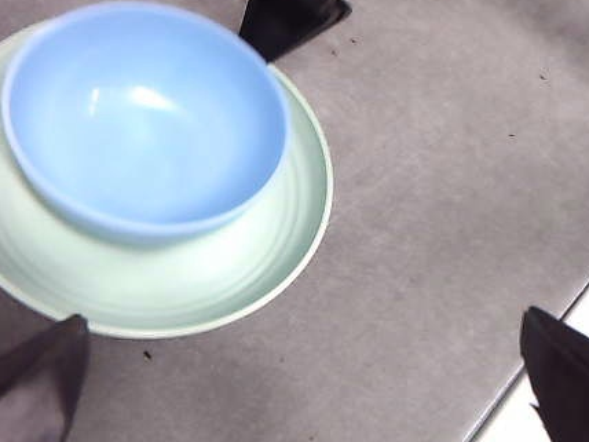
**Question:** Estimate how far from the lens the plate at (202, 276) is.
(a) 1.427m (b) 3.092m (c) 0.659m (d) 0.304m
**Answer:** (d)

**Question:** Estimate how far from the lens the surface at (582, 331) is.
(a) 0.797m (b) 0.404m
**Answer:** (b)

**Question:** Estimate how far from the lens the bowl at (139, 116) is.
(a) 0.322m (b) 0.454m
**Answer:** (a)

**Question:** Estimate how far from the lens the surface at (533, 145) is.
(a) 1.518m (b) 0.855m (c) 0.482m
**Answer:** (c)

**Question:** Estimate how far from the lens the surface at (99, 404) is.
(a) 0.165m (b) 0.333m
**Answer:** (b)

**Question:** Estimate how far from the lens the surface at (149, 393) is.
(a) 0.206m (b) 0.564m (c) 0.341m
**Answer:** (c)

